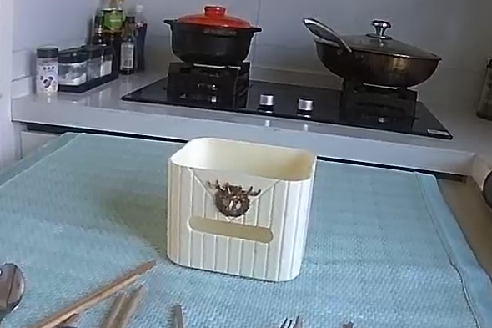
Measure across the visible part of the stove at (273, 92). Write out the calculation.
Physical size ≈ 71.7 cm
Edges: (161, 79), (429, 111)
Size in the image = √((429 − 161)² + (111 − 79)²) = 270 px
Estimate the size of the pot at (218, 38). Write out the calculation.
Physical size ≈ 20.6 cm
Edges: (172, 35), (253, 35)
Size in the image = 253 − 172 = 81 px
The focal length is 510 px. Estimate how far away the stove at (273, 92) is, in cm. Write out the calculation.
Depth = focal length × physical size / size in the image = 510 × 71.7 / 270 = 135.4 cm
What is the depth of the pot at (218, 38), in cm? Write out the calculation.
Depth = focal length × physical size / size in the image = 510 × 20.6 / 81 = 129.7 cm
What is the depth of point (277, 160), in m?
0.664
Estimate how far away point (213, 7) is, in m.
1.252
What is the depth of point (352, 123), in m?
1.140
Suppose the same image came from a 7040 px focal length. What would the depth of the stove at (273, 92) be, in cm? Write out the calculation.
Depth = focal length × physical size / size in the image = 7040 × 71.7 / 270 = 1869.5 cm
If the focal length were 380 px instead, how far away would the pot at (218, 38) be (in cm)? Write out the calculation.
Depth = focal length × physical size / size in the image = 380 × 20.6 / 81 = 96.6 cm
